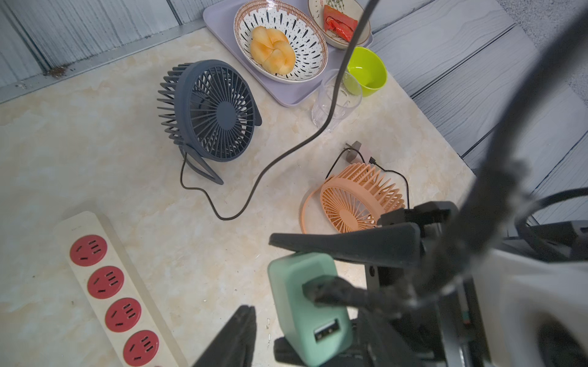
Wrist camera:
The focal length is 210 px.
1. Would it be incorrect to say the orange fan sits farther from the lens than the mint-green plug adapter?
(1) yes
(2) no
(2) no
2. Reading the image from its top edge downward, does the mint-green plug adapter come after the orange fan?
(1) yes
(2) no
(1) yes
